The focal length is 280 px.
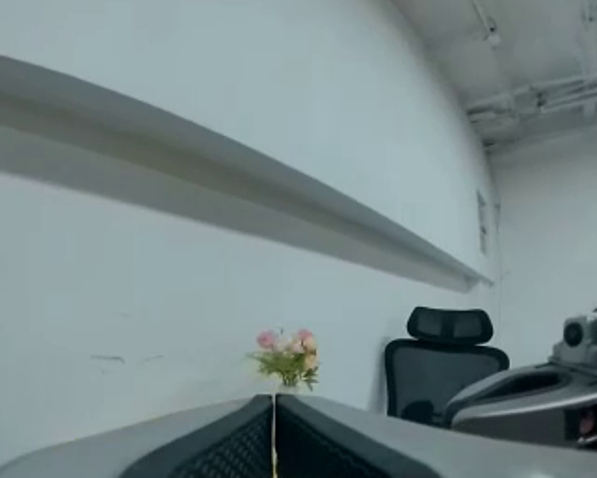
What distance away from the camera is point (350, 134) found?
93.3 centimetres

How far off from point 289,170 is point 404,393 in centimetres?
107.3

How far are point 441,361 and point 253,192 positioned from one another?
1066mm

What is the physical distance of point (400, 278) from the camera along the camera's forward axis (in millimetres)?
1430

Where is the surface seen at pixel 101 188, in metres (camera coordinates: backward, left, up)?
(-0.531, 0.429, 0.116)

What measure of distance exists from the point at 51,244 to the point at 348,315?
99.0cm

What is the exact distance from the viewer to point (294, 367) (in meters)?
0.585

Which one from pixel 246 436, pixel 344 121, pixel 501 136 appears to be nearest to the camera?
pixel 246 436

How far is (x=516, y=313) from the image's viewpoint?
2702mm

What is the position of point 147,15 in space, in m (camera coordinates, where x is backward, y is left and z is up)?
(-0.474, 0.315, 0.491)

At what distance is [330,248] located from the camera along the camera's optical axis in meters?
1.045

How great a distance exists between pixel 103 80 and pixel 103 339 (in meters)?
0.517

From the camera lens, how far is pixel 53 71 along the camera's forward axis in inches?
13.70

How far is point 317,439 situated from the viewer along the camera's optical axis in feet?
0.239

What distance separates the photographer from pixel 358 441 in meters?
0.064

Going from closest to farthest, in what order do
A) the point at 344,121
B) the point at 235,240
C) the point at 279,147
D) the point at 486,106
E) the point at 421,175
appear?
the point at 279,147, the point at 235,240, the point at 344,121, the point at 421,175, the point at 486,106

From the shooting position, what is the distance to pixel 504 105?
2.495m

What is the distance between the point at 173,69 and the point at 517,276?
368.7 centimetres

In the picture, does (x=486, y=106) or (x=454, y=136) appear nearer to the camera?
(x=454, y=136)

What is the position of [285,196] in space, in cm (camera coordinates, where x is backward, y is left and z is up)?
(-91.2, 4.2, 14.1)

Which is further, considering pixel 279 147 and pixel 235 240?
pixel 235 240

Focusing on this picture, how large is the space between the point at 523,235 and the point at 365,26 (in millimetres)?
2998

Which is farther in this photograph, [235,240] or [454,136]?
[454,136]
